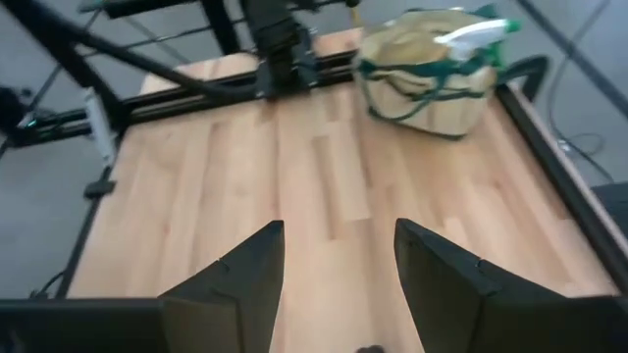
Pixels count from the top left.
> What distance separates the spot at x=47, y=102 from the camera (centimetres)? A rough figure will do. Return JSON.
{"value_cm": 245}
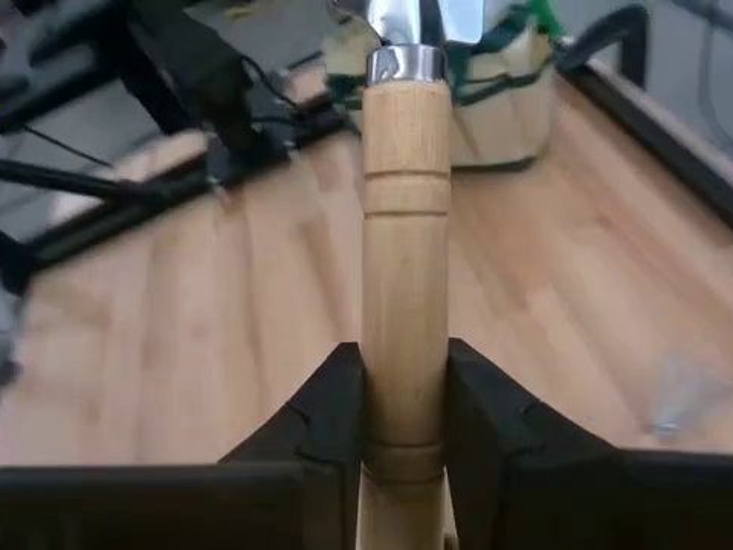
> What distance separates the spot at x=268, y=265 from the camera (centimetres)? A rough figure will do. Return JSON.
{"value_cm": 53}
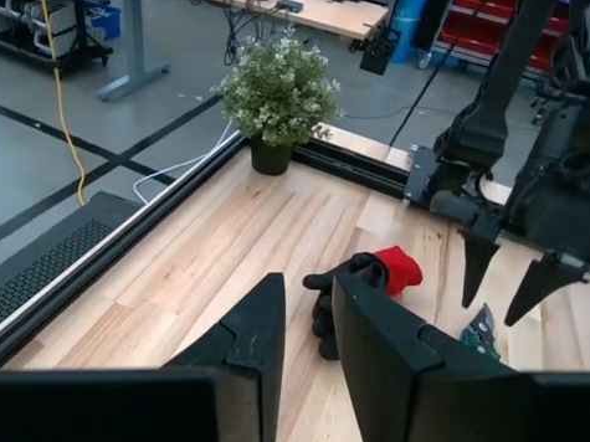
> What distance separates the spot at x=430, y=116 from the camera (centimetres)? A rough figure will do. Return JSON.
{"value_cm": 324}
